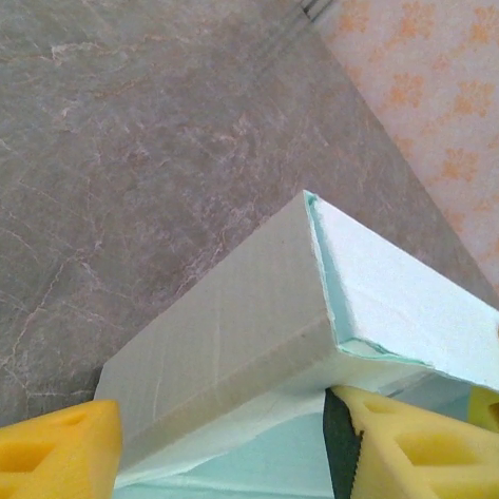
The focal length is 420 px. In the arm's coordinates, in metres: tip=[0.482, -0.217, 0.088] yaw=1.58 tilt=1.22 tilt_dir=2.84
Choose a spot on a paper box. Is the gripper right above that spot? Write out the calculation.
Paper box: at (317, 305)
Where the gripper would land: (221, 407)
Gap right in the image ≈ -0.002 m
Gap up in the image ≈ 0.012 m
Image right, in the arm's axes = (cos(yaw), sin(yaw)) = (cos(1.58), sin(1.58)) = (-0.009, 1.000)
Image up, in the arm's axes = (-sin(yaw), cos(yaw)) = (-1.000, -0.009)
Move = gap right × image right + gap up × image up = -0.002 × (-0.009, 1.000) + 0.012 × (-1.000, -0.009) = (-0.012, -0.002) m
New position = tip + move = (0.482, -0.217) + (-0.012, -0.002) = (0.470, -0.219) m
Distance to move = √((-0.012)² + (-0.002)²) = 0.012 m
Lined up (within 0.02 m)? 0.012 < 0.02, so yes
